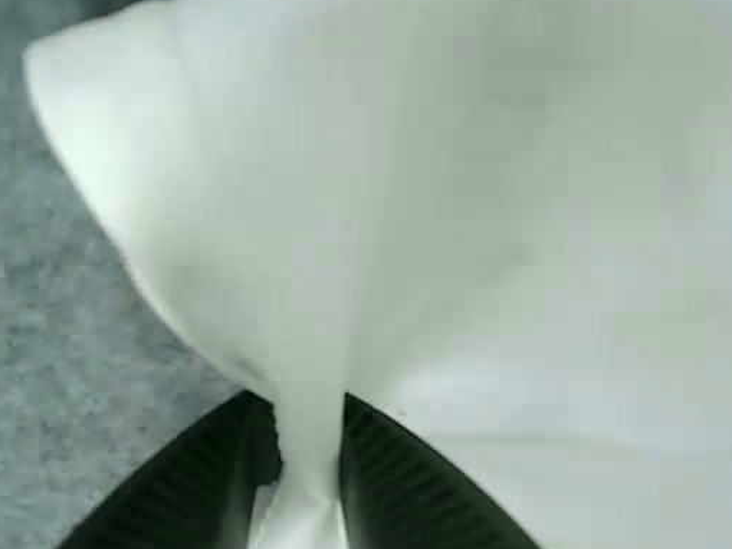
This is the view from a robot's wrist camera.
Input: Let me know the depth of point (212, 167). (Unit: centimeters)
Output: 10.7 centimeters
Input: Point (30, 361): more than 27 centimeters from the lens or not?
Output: no
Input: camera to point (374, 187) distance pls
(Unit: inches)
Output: 4.4 inches
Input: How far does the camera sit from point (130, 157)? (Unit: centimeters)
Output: 10.4 centimeters
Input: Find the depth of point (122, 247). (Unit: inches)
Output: 4.4 inches
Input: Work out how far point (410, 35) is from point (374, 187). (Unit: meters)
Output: 0.025 meters
